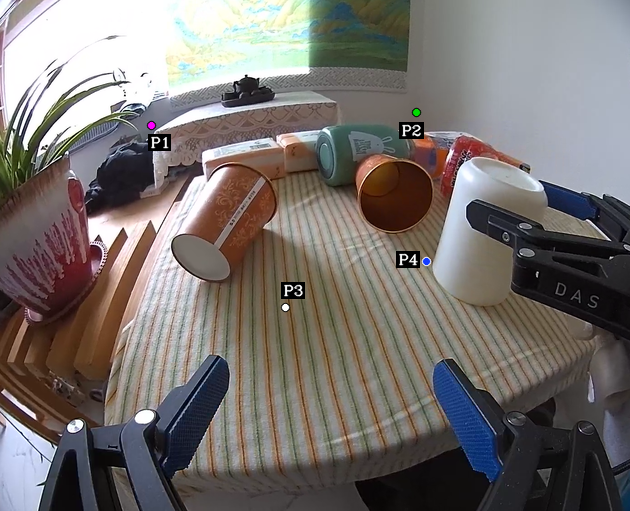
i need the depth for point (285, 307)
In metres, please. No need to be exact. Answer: 0.20 m.
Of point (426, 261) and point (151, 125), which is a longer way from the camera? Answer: Point (151, 125).
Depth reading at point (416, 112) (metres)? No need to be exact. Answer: 1.66 m.
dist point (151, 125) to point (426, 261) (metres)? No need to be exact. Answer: 1.85 m.
